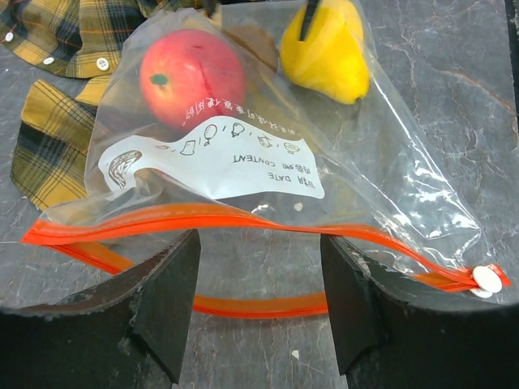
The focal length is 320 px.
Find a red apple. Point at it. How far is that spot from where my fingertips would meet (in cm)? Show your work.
Where the fingertips would meet: at (259, 234), depth ≈ 14.9 cm
Red apple: at (191, 80), depth ≈ 21.7 cm
Forward = object depth - fingertip depth = 21.7 - 14.9 = 6.8 cm
Right of the fingertips ≈ -4.8 cm
Down from the fingertips ≈ -9.7 cm
Distance = sqrt(forward^2 + right^2 + down^2) = sqrt(6.8^2 + (-4.8)^2 + (-9.7)^2) = 12.8 cm
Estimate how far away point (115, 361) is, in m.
0.07
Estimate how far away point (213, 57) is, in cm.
22.6
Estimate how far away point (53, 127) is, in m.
0.23
